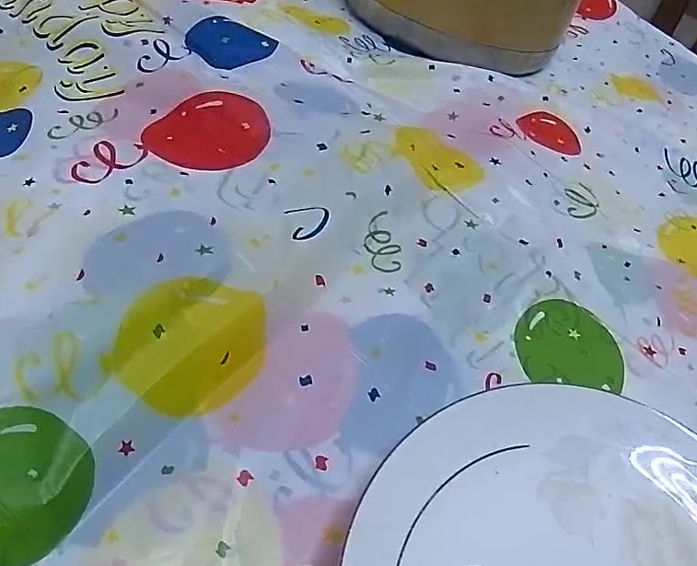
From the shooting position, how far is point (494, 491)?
185 millimetres

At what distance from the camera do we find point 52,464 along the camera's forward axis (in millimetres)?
150

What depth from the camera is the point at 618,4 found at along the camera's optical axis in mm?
491

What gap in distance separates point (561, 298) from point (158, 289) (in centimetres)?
14.7

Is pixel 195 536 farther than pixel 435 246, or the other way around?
pixel 435 246

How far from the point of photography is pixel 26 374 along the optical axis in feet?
0.517

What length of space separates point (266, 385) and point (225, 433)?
0.77 inches

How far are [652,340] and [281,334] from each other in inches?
5.83

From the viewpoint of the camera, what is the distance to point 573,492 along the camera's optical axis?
0.190 metres

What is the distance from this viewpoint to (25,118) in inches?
9.59

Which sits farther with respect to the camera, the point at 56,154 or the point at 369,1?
the point at 369,1

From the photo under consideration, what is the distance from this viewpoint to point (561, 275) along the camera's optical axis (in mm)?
261

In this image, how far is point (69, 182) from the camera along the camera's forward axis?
220 millimetres

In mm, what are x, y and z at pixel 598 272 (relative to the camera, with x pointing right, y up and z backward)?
(102, 7, -270)

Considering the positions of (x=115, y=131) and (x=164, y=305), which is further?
(x=115, y=131)

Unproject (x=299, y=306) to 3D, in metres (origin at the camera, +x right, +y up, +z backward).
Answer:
(-0.015, -0.007, -0.211)

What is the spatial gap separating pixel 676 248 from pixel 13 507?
0.291 m

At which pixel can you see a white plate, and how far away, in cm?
(578, 541), 18.0 cm
